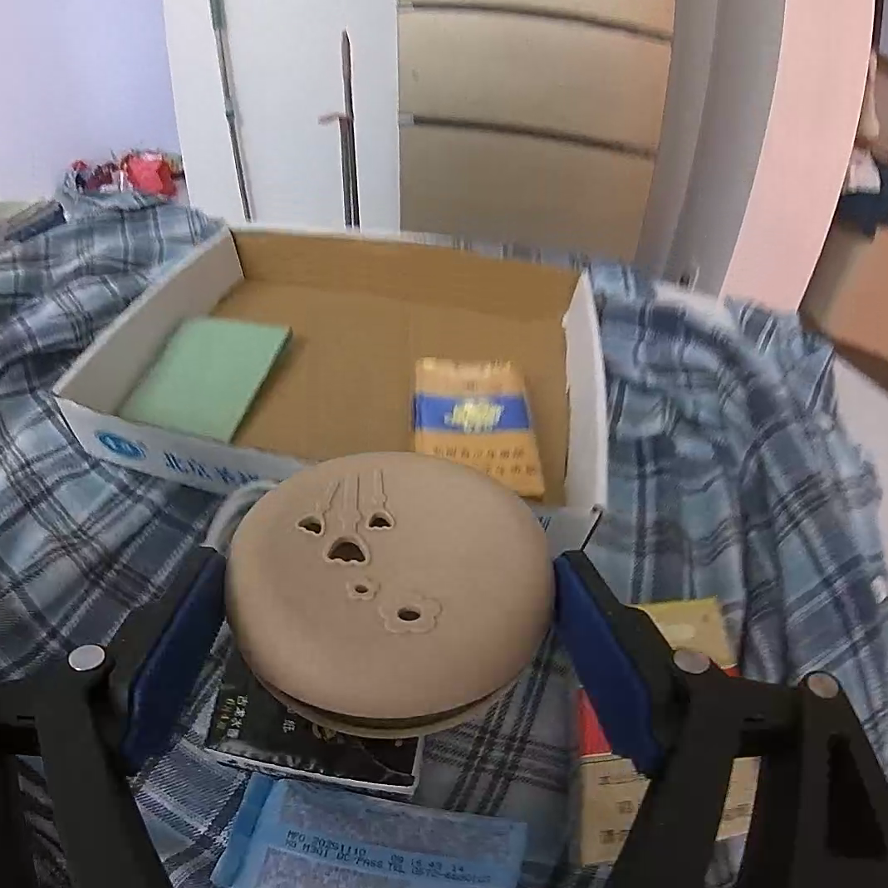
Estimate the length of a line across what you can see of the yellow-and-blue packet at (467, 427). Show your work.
Real size ≈ 5.3 cm
Endpoints: (413, 425), (534, 430)
Size in the image = √((534 - 413)² + (430 - 425)²) = 121 px
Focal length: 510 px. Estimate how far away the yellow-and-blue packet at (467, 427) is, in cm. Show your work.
Distance = focal length · real size / size in the image = 510 · 5.3 / 121 = 22.3 cm
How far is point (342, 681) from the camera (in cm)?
8.9
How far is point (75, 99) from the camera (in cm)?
215.6
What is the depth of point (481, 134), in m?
0.88
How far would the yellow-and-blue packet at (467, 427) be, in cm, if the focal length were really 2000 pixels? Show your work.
Distance = focal length · real size / size in the image = 2000 · 5.3 / 121 = 87.6 cm
